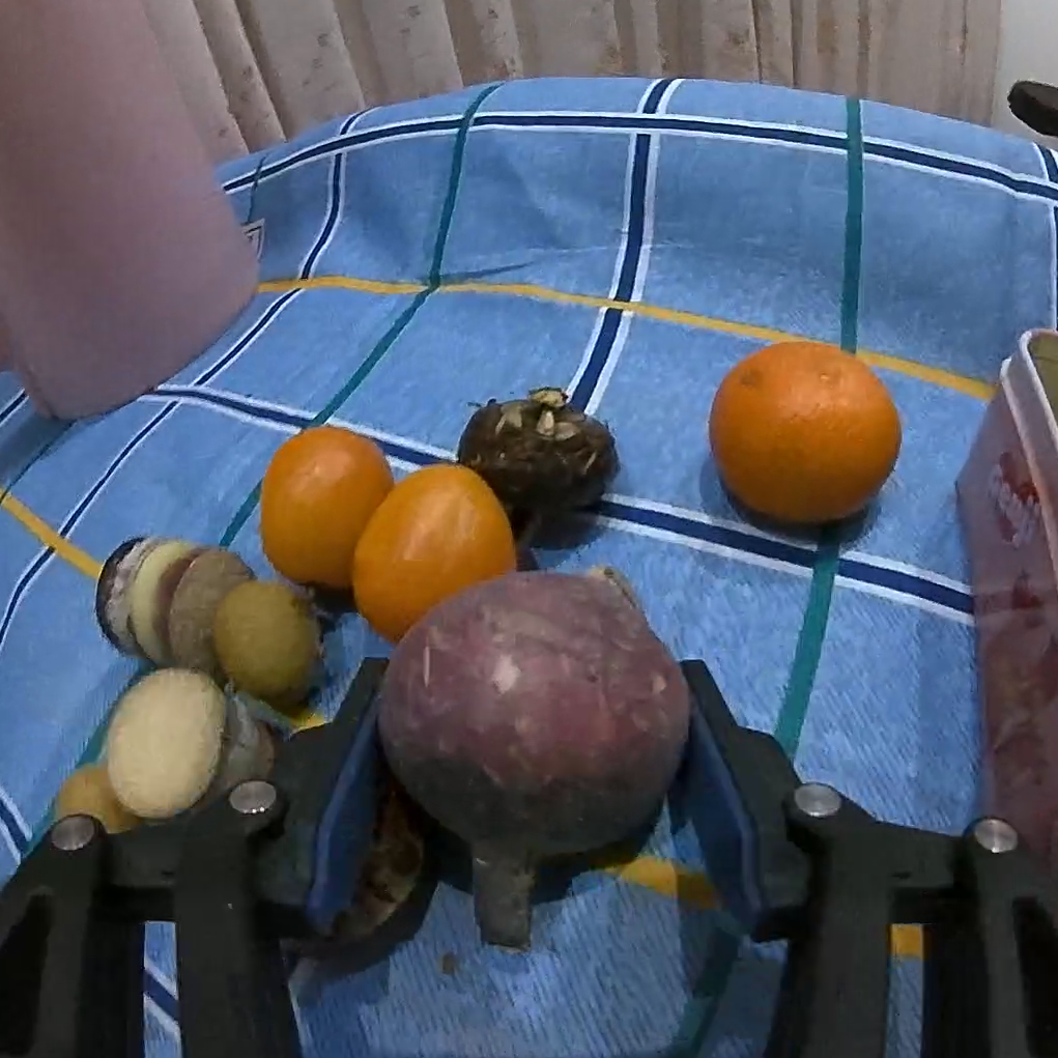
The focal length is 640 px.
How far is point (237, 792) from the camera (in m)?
0.076
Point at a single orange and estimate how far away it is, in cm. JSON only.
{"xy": [805, 429], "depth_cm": 12.9}
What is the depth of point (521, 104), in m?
0.227
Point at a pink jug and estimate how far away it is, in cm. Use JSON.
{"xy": [36, 211], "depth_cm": 17.4}
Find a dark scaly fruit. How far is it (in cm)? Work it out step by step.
Location: (539, 450)
Endpoints: (498, 400), (583, 509)
Apparent size = √((583 − 498)² + (509 − 400)²) = 138 px
Physical size ≈ 3.2 cm
Distance from the camera = focal length × physical size ÷ apparent size = 640 × 3.2 ÷ 138 = 14.8 cm
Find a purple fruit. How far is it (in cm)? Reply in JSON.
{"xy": [534, 710], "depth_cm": 8.2}
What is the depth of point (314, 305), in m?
0.250
